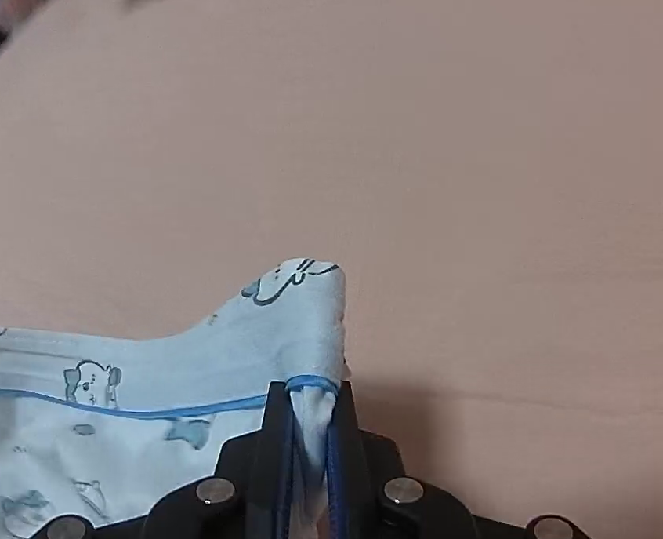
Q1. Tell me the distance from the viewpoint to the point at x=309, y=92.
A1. 12.7 inches.

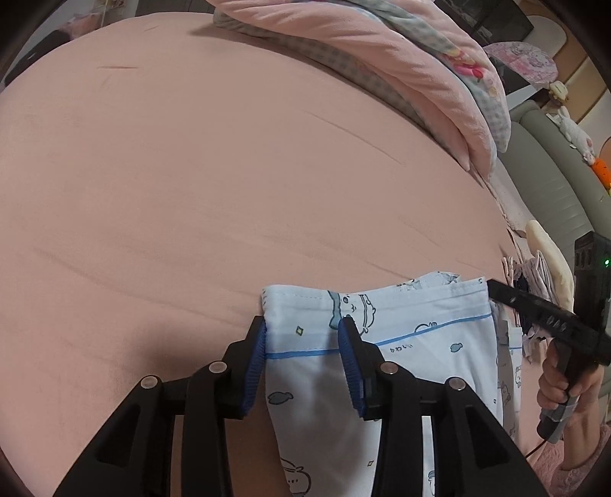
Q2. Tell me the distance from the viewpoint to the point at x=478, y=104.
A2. 14.8 inches.

